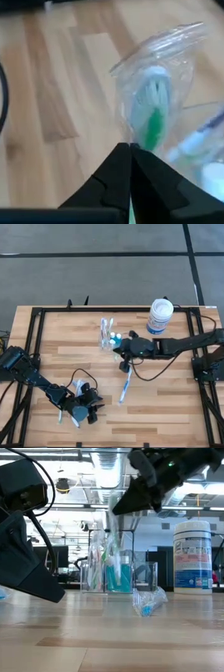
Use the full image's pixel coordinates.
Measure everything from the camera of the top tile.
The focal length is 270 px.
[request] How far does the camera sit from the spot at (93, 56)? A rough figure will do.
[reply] 40 cm.
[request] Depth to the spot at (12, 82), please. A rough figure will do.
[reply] Close to 36 cm.
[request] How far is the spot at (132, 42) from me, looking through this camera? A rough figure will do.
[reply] Somewhere near 43 cm.
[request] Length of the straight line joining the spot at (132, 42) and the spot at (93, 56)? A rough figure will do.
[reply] Looks like 7 cm.
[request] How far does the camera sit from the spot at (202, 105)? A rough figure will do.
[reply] Looks like 36 cm.
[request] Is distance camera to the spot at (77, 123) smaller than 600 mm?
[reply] yes
